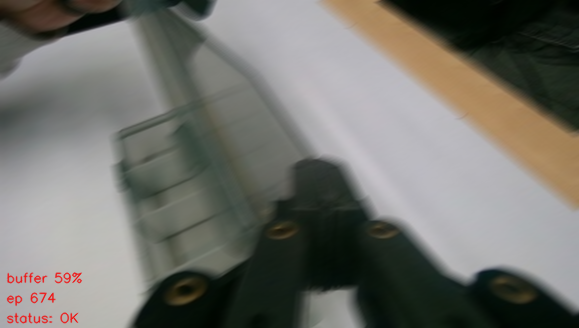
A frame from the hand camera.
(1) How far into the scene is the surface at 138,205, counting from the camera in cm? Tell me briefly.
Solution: Its depth is about 25.5cm.
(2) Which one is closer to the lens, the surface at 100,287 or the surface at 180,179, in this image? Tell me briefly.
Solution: Closer: the surface at 100,287
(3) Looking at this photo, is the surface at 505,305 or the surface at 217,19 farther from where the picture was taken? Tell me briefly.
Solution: It would be the surface at 217,19.
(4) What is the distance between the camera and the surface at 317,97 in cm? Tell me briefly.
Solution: I'd say 33.4cm.
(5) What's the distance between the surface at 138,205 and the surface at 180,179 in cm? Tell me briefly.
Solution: Best guess: 4.2cm.
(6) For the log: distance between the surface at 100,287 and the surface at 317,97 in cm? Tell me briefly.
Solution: They're about 26.9cm apart.
